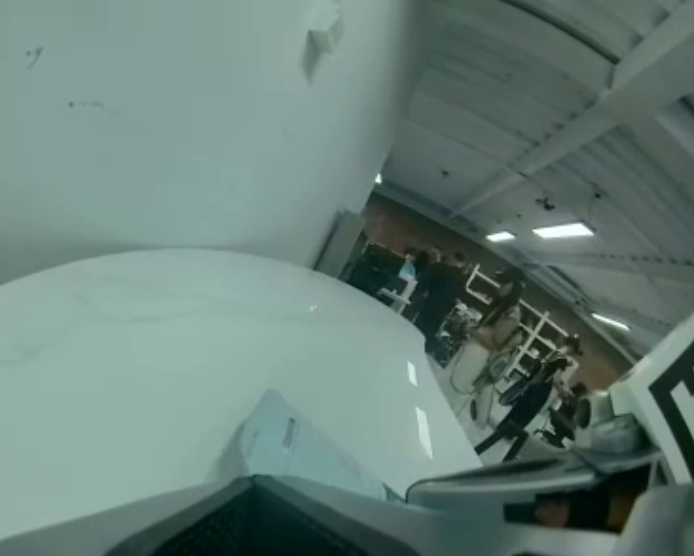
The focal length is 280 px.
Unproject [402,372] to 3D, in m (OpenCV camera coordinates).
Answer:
(0.097, 0.152, 0.472)

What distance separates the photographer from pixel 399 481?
21.1 centimetres

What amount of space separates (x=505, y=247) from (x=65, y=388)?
219.11 inches

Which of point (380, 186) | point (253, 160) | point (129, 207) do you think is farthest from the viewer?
point (380, 186)

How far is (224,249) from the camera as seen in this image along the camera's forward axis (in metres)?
0.647

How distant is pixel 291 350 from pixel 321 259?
1.395m

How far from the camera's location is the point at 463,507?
0.120 meters

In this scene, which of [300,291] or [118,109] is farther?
[300,291]

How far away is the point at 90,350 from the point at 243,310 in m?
0.223

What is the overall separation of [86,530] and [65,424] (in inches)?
3.97

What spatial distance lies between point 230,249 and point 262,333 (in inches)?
16.40

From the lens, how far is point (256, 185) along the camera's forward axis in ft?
2.191

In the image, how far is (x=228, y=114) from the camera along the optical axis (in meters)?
0.459

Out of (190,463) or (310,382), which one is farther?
(310,382)

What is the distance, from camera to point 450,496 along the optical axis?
12.7 centimetres

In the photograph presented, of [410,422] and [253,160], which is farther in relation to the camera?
[253,160]

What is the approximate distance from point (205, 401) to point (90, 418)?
0.271ft

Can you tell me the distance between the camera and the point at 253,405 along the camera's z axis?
199 mm

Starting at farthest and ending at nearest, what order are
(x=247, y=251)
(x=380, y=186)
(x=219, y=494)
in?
(x=380, y=186) → (x=247, y=251) → (x=219, y=494)

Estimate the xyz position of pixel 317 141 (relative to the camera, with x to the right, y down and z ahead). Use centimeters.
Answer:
(-7.4, -43.7, 91.1)

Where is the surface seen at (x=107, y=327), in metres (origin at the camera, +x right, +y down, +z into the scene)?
(-0.196, 0.034, 0.179)

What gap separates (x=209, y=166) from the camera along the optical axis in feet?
1.540

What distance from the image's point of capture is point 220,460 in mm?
134
